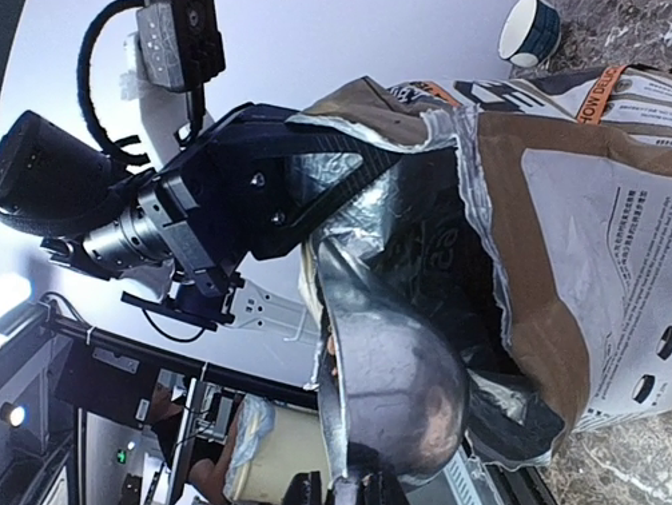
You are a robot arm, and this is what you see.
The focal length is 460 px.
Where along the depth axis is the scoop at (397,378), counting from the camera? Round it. about 0.10m
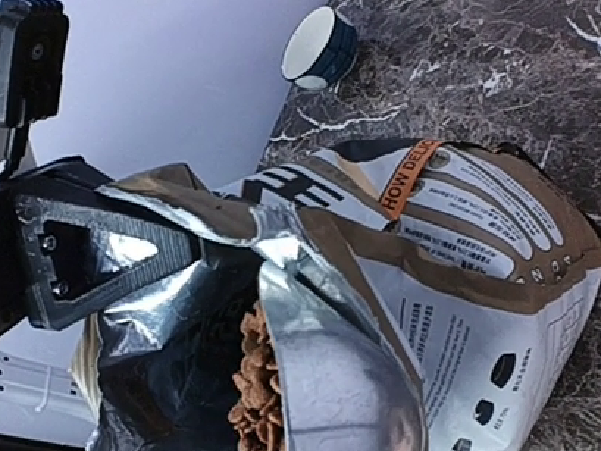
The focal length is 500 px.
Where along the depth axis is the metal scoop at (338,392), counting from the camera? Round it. about 0.10m
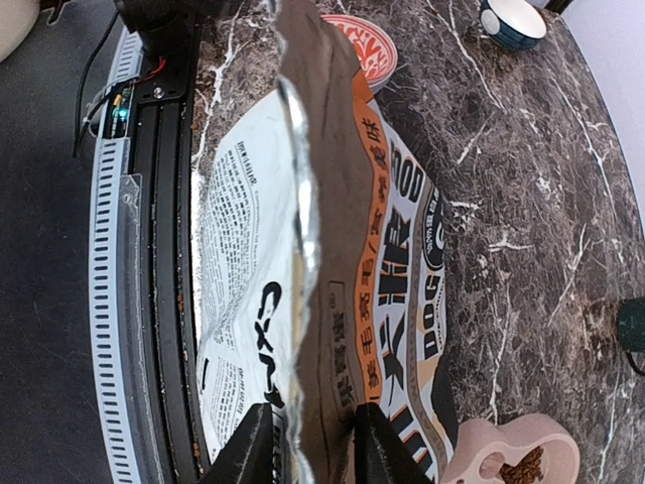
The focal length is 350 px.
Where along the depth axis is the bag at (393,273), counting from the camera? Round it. about 0.15m
